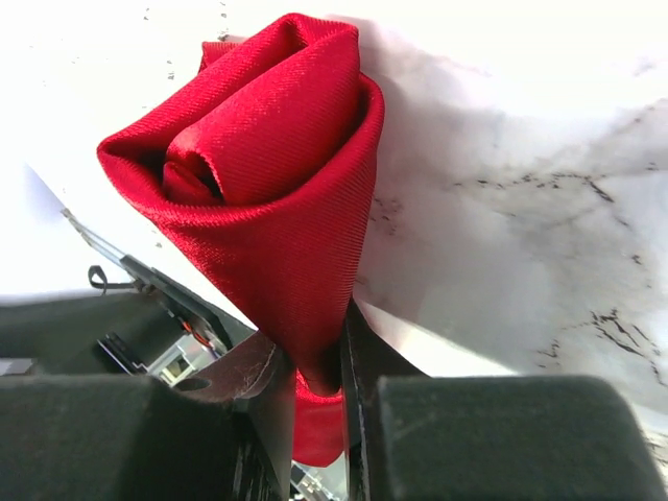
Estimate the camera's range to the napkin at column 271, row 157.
6.6 cm

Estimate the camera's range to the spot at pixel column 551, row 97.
6.5 cm

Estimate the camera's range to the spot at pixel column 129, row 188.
6.6 cm

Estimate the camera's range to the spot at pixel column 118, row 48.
15.0 cm

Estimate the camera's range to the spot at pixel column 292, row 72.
7.0 cm

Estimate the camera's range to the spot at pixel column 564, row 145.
6.9 cm

